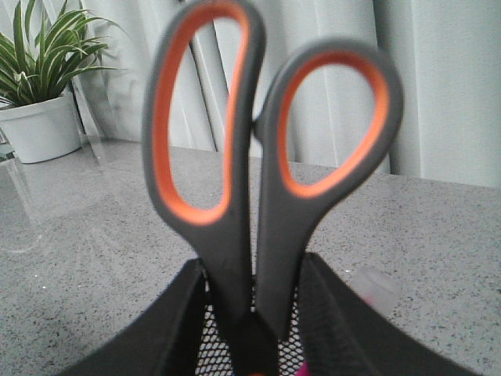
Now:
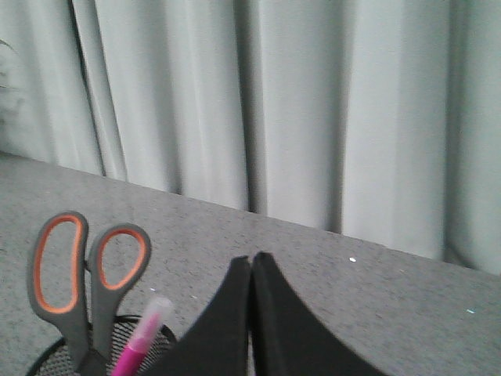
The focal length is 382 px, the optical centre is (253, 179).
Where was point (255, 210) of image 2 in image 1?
[398, 173]
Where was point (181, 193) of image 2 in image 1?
[302, 162]
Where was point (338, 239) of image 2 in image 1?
out of view
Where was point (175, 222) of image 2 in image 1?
hidden
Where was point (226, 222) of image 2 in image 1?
[366, 186]
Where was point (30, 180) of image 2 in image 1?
hidden
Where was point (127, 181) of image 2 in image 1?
hidden
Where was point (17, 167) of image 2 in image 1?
[134, 150]
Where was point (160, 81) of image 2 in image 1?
[274, 30]
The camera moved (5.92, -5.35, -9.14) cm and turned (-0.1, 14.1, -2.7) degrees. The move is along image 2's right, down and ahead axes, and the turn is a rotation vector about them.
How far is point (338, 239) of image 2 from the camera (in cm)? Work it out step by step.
Same point in image 1: out of view, so can't triangulate
Depth by eye ≈ 53.2 cm
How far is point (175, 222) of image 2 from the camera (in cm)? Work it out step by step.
Same point in image 1: hidden, so can't triangulate
Depth by eye ≈ 58.5 cm
